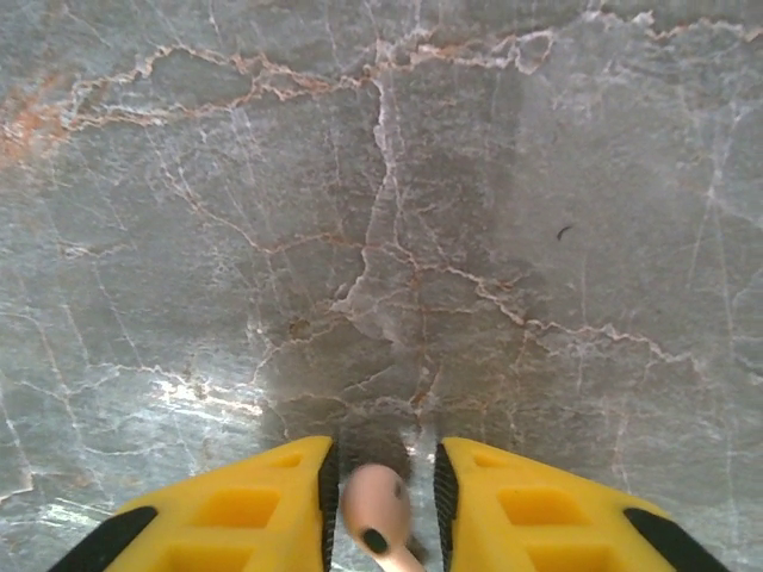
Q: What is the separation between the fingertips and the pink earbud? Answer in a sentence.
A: It's 0.9cm.
